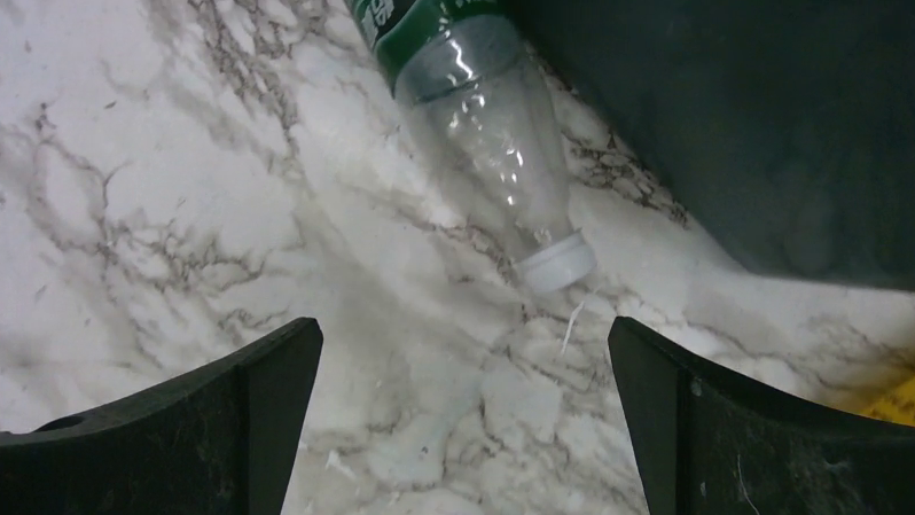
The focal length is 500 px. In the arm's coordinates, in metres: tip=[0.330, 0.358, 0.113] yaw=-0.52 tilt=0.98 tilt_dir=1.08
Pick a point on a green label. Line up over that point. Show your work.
Green label: pixel (404, 15)
Going straight down, the gripper lands at: (476, 322)
Gap right in the picture ≈ -0.024 m
Gap up in the picture ≈ 0.121 m
Picture right, in the arm's axes = (cos(yaw), sin(yaw)) = (cos(-0.52), sin(-0.52)) = (0.868, -0.497)
Picture up, in the arm's axes = (-sin(yaw), cos(yaw)) = (0.497, 0.868)
Move = gap right * picture right + gap up * picture up = -0.024 * (0.868, -0.497) + 0.121 * (0.497, 0.868) = (0.039, 0.117) m
Goal = tip + move = (0.330, 0.358) + (0.039, 0.117) = (0.369, 0.475) m
Distance to move = sqrt(0.039^2 + 0.117^2) = 0.123 m
Lined up before the move (within 0.02 m)? 0.123 >= 0.02, so no
